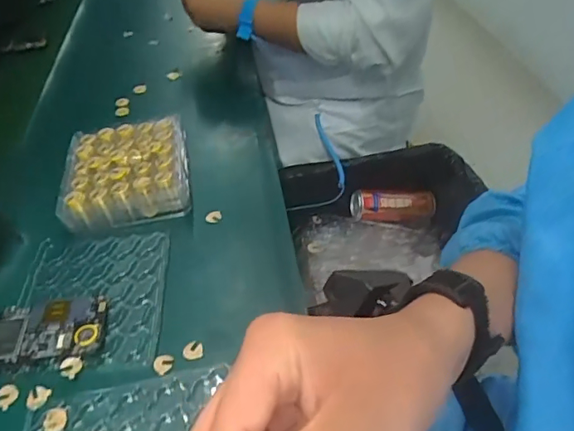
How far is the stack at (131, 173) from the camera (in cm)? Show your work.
Edge pixels: (61, 182), (189, 182)
True span ≈ 16.0 cm
Span in the image = 189 - 61 = 128 px
Focal length ≈ 490 px
Distance from the camera = focal length * true span / span in the image = 490 * 16.0 / 128 = 61.2 cm
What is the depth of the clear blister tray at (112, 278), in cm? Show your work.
Edge pixels: (17, 299), (163, 299)
True span ≈ 14.5 cm
Span in the image = 163 - 17 = 146 px
Distance from the camera = focal length * true span / span in the image = 490 * 14.5 / 146 = 48.7 cm
